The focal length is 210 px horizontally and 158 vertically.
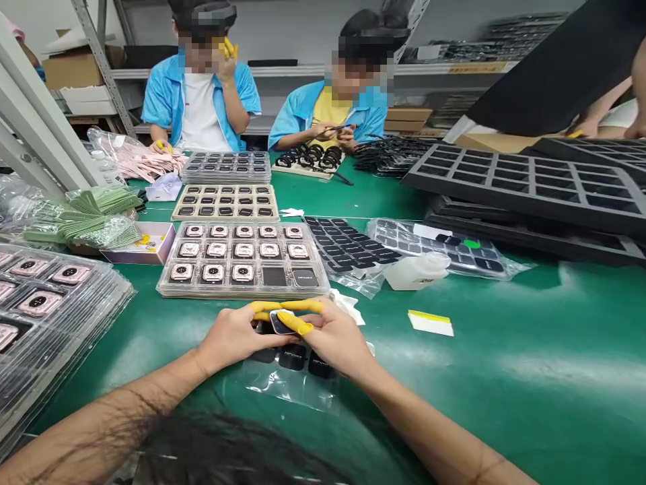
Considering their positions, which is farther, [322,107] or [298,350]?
[322,107]

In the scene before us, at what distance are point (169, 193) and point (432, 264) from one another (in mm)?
663

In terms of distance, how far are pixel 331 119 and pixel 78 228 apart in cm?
112.4

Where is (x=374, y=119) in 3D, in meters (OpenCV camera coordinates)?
(0.194, -0.694, 1.110)

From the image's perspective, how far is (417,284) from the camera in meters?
0.48

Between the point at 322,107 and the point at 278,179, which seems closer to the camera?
the point at 278,179

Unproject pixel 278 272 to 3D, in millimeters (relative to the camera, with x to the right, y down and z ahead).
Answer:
(-79, 74, 404)

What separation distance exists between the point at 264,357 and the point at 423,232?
20.25 inches

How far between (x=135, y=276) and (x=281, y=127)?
1.08 metres

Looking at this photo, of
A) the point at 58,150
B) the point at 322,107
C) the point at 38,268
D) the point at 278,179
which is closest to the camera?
the point at 38,268

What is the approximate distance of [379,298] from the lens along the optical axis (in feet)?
1.57

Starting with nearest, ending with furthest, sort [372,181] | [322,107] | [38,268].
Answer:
[38,268] → [372,181] → [322,107]

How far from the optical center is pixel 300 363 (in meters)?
0.33

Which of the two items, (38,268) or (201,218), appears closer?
(38,268)

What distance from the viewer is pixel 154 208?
0.51 m

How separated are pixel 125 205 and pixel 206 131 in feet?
2.69

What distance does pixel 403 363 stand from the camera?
0.40 metres

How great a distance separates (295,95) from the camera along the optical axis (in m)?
0.97

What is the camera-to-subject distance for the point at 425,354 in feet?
1.39

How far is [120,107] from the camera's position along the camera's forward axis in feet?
3.86

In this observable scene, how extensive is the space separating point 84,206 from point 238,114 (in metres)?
0.94

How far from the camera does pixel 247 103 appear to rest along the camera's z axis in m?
0.93

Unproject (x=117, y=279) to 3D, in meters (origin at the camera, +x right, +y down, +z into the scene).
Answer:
(-0.318, 0.081, 0.251)
